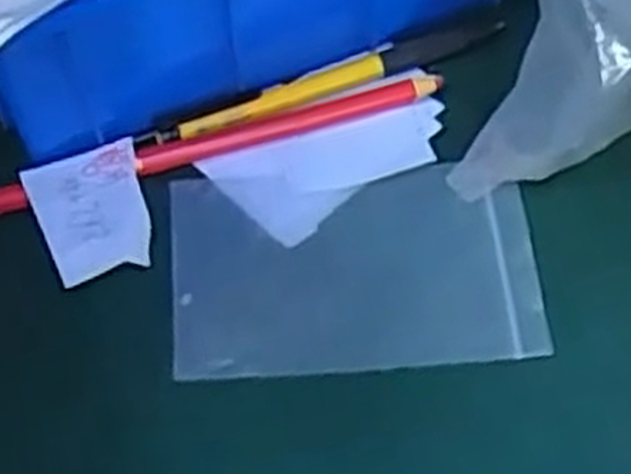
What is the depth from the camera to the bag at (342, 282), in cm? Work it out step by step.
Edges: (170, 282), (536, 260)
Real span parallel to the image plane ≈ 12.6 cm
Apparent span = √((536 - 170)² + (282 - 260)²) = 367 px
Focal length ≈ 1100 px
Distance from the camera = focal length · real span / apparent span = 1100 · 12.6 / 367 = 37.8 cm
